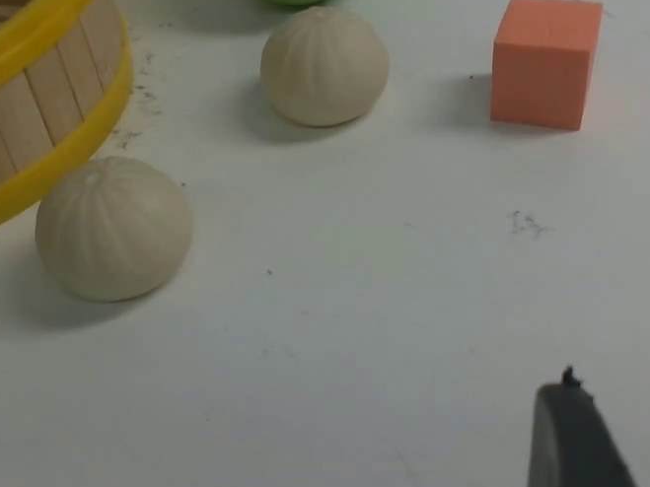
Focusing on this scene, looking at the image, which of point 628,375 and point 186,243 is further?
point 186,243

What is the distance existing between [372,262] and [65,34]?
0.145 m

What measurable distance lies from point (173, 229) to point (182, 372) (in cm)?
4.9

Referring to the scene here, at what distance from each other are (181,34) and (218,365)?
0.201 m

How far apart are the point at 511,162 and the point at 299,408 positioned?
132mm

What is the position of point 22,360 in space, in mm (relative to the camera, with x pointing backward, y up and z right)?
(-299, -39, -101)

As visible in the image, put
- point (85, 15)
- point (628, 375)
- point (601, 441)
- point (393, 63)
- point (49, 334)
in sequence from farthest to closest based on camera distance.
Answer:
1. point (393, 63)
2. point (85, 15)
3. point (49, 334)
4. point (628, 375)
5. point (601, 441)

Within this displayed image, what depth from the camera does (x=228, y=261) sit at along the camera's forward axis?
1.055 ft

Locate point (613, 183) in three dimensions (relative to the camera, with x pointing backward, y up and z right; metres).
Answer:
(-0.328, 0.022, 0.105)

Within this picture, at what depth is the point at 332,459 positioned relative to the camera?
261 millimetres

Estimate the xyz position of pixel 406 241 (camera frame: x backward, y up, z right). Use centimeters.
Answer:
(-31.9, 0.1, 2.9)

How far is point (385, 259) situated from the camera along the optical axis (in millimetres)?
314

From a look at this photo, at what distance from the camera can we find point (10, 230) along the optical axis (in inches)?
13.58

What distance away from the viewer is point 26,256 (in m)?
0.334

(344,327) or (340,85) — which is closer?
(344,327)

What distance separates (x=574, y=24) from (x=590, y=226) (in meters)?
0.080

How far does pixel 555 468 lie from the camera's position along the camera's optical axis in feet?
0.303

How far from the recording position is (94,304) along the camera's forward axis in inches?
12.34

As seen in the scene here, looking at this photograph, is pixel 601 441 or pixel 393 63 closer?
pixel 601 441

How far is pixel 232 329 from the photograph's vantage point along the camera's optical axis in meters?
0.299

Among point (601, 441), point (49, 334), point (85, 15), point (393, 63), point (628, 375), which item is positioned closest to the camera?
point (601, 441)

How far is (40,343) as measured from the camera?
0.303m

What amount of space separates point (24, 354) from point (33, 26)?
119mm
